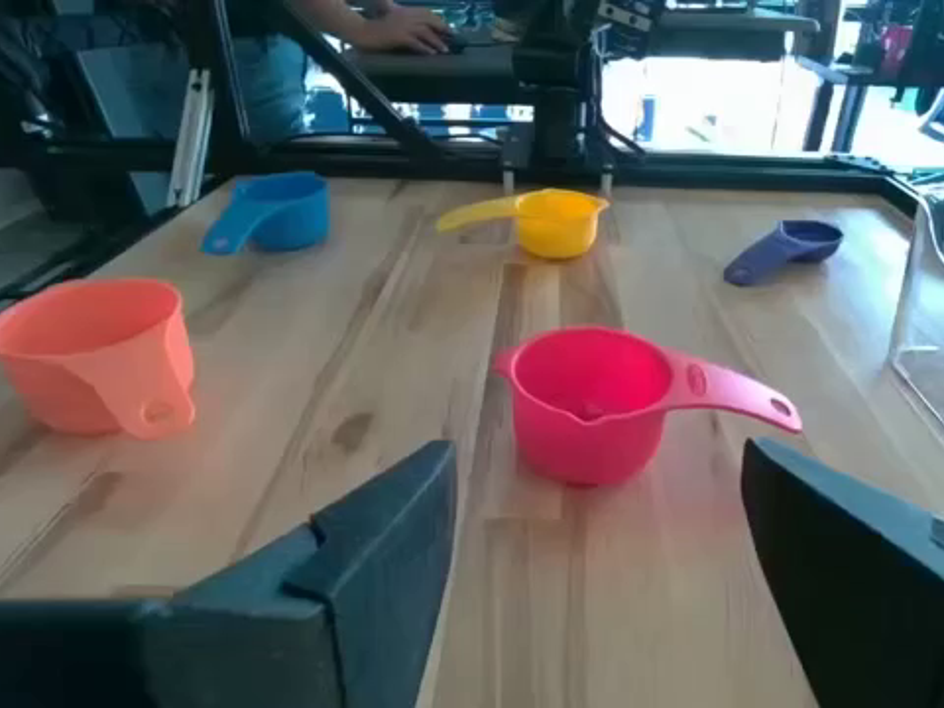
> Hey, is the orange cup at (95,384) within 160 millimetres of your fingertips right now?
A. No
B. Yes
A. No
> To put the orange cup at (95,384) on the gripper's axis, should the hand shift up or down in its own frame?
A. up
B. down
B. down
